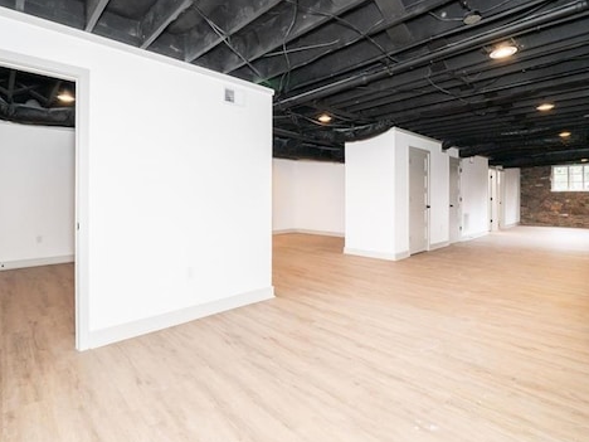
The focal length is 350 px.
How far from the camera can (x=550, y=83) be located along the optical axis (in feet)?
13.6

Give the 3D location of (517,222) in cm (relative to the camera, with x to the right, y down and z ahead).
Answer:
(863, 2, 1424)

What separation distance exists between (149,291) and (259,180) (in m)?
1.65

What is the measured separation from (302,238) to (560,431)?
7.67 metres

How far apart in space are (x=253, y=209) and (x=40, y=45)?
7.54 feet

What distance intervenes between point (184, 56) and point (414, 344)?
3.17 meters

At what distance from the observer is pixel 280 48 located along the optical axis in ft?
10.6

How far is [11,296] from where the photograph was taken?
3799 mm

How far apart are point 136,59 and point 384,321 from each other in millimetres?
3171

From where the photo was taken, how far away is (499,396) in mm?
2129

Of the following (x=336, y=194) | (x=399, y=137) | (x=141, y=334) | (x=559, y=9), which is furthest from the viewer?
(x=336, y=194)

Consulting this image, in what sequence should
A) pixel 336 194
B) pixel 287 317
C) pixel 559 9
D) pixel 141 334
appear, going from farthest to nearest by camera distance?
1. pixel 336 194
2. pixel 287 317
3. pixel 141 334
4. pixel 559 9

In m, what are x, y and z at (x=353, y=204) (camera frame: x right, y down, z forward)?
(1.11, -0.33, 6.87)

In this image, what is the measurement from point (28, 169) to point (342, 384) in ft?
19.2

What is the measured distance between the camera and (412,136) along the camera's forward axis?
6.79 metres

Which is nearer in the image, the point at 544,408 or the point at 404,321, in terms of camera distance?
the point at 544,408

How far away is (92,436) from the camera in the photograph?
163 centimetres

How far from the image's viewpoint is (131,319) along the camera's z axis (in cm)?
281

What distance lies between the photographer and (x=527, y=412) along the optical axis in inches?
77.7

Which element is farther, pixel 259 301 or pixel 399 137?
pixel 399 137

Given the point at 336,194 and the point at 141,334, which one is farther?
the point at 336,194

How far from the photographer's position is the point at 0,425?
1.68 meters

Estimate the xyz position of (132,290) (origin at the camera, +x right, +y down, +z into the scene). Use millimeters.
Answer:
(-1360, 576, 2822)
